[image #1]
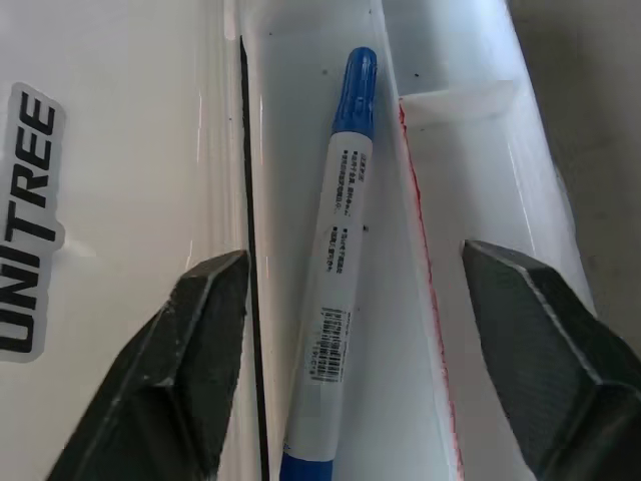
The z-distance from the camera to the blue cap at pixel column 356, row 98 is 13 centimetres.
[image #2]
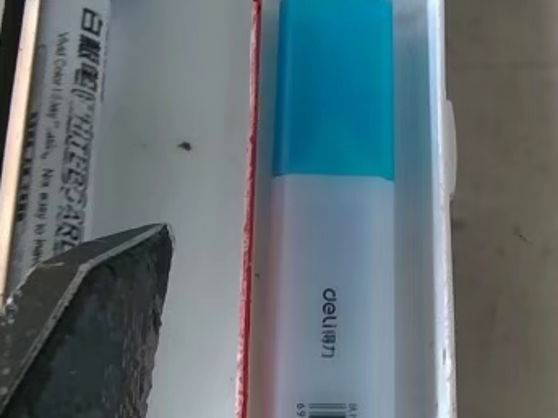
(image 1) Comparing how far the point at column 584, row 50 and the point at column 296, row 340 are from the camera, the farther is the point at column 584, row 50.
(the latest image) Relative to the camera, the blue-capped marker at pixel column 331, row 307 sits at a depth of 11 centimetres.
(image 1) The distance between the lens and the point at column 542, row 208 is 12 centimetres.
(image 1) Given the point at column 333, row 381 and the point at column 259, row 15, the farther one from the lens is the point at column 259, row 15.
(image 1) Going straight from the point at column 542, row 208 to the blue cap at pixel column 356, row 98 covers 7 centimetres.
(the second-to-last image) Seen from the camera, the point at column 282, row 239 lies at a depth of 12 centimetres.
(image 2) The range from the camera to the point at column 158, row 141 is 13 centimetres.
